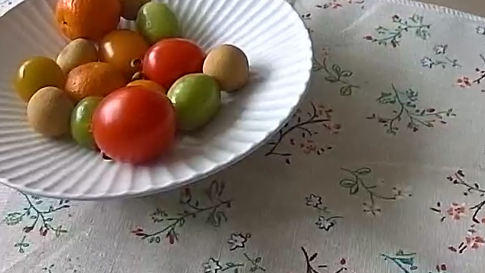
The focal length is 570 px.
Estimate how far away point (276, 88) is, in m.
0.296
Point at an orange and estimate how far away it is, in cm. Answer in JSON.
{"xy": [87, 11], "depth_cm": 31.6}
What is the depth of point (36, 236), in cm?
27.7
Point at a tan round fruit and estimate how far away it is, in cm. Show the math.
Pixel: (227, 66)
Endpoints: (210, 50), (245, 82)
Apparent size = √((245 - 210)² + (82 - 50)²) = 47 px
Real size ≈ 2.6 cm
Distance from the camera = focal length × real size / apparent size = 570 × 2.6 / 47 = 31.5 cm
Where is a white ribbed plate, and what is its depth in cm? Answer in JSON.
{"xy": [223, 7], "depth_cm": 35.3}
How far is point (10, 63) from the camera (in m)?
0.321
